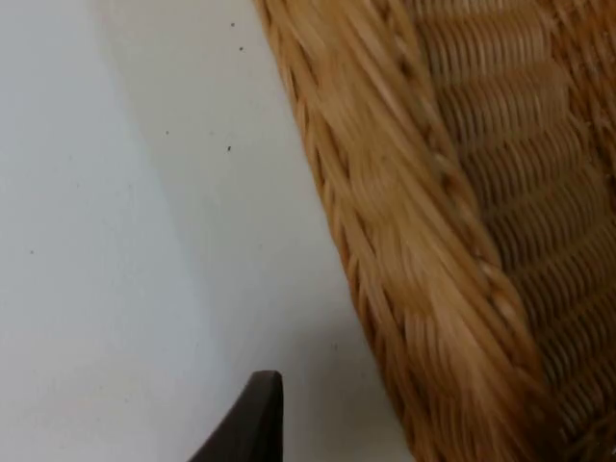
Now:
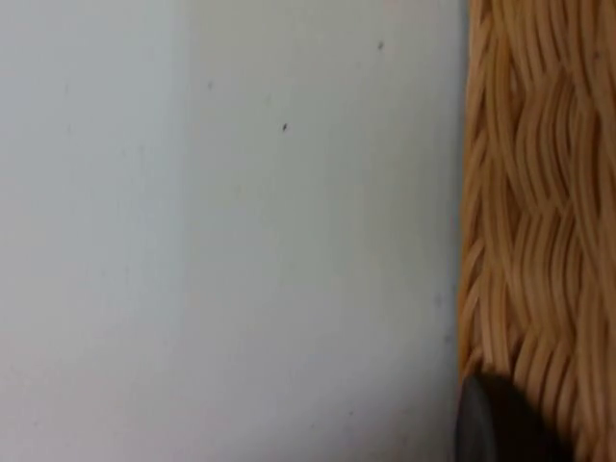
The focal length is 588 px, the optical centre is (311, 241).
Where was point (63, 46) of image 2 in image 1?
[59, 103]
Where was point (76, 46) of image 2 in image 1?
[69, 101]
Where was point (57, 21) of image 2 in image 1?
[50, 85]
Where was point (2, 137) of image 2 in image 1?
[30, 180]
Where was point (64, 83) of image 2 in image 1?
[66, 130]
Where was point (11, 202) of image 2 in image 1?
[47, 226]
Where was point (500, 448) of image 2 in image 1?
on the gripper
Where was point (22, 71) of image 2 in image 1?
[34, 128]
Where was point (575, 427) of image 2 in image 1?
on the gripper
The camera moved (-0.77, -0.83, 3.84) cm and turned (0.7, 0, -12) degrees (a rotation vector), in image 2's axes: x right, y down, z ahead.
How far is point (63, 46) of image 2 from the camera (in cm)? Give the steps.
Same point in image 1: (59, 103)
Lens distortion: small
With the camera's turn undone = (59, 103) rotated by (-0.7, 0, 12) degrees = (93, 61)
Shift in x = 93 - 63 = 30 px
Pixels from centre = 93 - 311 = -218 px
Depth = (focal length × move right - pixels from centre × move ahead) / shift = (588 × (-0.77) - (-218) × 3.84) / 30 = (-452.76 - (-837.12)) / 30 = 384.36 / 30 = 12.8 cm
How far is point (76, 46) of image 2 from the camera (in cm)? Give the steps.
Same point in image 1: (69, 101)
Lens distortion: small
With the camera's turn undone = (69, 101) rotated by (-0.7, 0, 12) degrees = (103, 61)
Shift in x = 103 - 76 = 27 px
Pixels from centre = 103 - 311 = -208 px
Depth = (focal length × move right - pixels from centre × move ahead) / shift = (588 × (-0.77) - (-208) × 3.84) / 27 = (-452.76 - (-798.72)) / 27 = 345.96 / 27 = 12.8 cm
